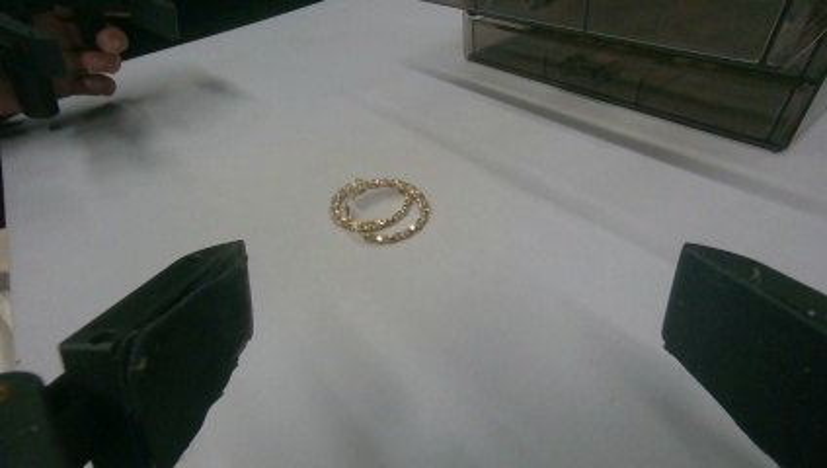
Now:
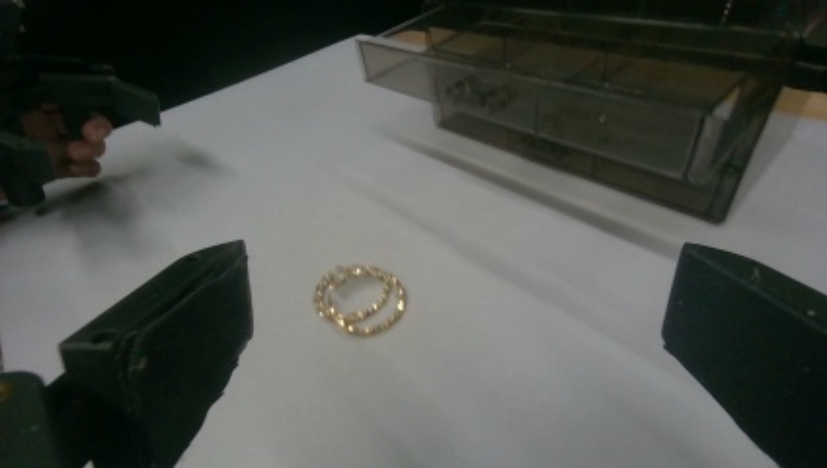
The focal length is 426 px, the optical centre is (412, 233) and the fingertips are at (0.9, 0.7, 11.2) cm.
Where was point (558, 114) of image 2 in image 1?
[612, 8]
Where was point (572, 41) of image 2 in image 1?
out of view
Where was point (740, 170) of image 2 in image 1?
[814, 86]
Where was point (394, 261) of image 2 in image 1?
[417, 176]
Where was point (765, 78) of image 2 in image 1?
out of view
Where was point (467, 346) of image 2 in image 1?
[493, 255]
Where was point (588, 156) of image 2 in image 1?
[632, 86]
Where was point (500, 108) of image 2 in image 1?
[545, 3]
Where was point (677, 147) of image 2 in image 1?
[755, 31]
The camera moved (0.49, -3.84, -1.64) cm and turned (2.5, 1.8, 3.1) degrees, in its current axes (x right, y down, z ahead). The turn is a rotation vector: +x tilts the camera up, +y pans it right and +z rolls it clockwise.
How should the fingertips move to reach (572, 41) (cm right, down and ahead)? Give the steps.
Match in image 1: out of view, so can't triangulate
Depth ≈ 25.8 cm
Right of the camera = (x − centre x) × depth ÷ focal length = (572 − 412) × 25.8 ÷ 426 = 9.7 cm
Down from the camera = (y − centre y) × depth ÷ focal length = (41 − 233) × 25.8 ÷ 426 = -11.6 cm
From the fingertips = (right, down, depth) − fingertips = (9.7, -11.6, 25.8) − (0.9, 0.7, 11.2) = (8.8, -12.3, 14.6) cm
Between the fingers? no
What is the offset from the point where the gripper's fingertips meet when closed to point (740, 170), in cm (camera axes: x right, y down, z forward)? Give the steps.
Match in image 1: (814, 86)
Lens distortion: small
With the camera's turn undone = (814, 86) rotated by (-2.5, -1.8, -3.1) degrees = (776, 90)
Disparity in y = 90 − 170 = -80 px
Pixels from centre = 90 − 233 = -143 px
Depth = (focal length × move down − pixels from centre × move ahead) ÷ disparity = (426 × (-3.84) − (-143) × (-1.64)) ÷ (-80) = (-1635.84 − 234.52) ÷ (-80) = -1870.36 ÷ (-80) = 23.4 cm
Right of the camera ≈ 18.2 cm
Down from the camera ≈ -3.5 cm
From the fingertips = (right, down, depth) − fingertips = (18.2, -3.5, 23.4) − (0.9, 0.7, 11.2) = (17.3, -4.2, 12.2) cm
Between the fingers? no
